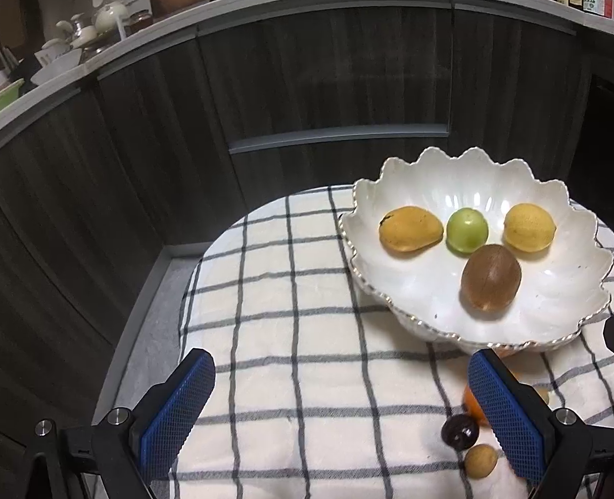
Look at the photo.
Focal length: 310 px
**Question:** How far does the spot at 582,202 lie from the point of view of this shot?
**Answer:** About 61.4 centimetres

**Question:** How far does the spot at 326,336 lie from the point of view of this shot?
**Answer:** About 28.3 centimetres

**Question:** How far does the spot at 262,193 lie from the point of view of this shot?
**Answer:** About 91.4 centimetres

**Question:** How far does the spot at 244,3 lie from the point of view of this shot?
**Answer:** About 52.0 centimetres

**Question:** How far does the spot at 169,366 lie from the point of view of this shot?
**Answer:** About 84.2 centimetres

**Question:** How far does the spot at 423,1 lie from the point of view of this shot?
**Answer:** About 48.8 centimetres

